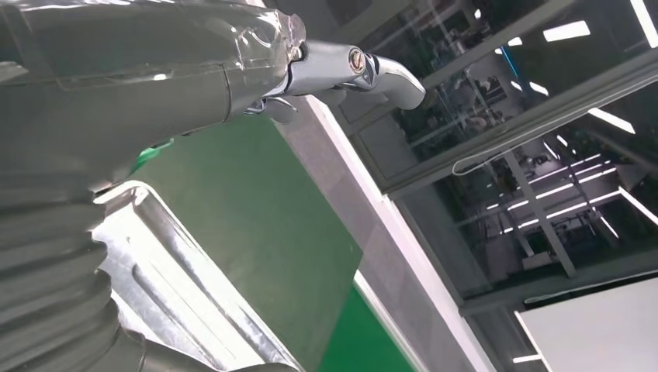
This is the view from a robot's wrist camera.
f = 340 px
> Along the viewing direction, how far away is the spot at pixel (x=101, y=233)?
About 12.1 in
